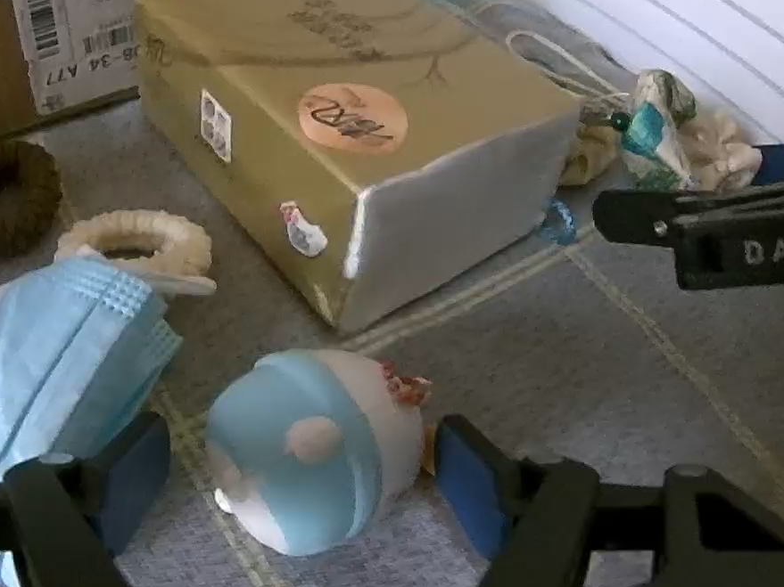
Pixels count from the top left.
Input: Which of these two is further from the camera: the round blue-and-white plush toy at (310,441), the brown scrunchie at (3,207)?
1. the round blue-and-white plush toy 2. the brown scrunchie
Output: 2. the brown scrunchie
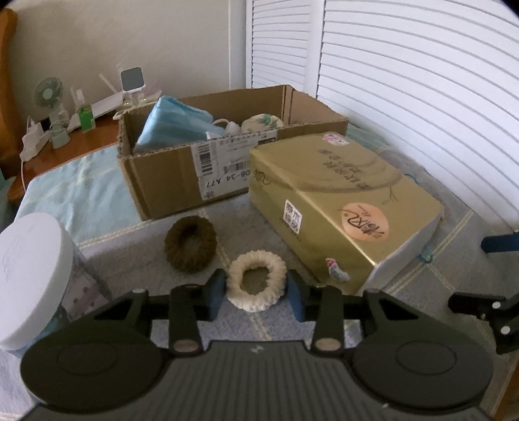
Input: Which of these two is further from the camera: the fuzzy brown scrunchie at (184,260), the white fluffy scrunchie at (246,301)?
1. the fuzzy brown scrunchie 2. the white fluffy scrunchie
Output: 1. the fuzzy brown scrunchie
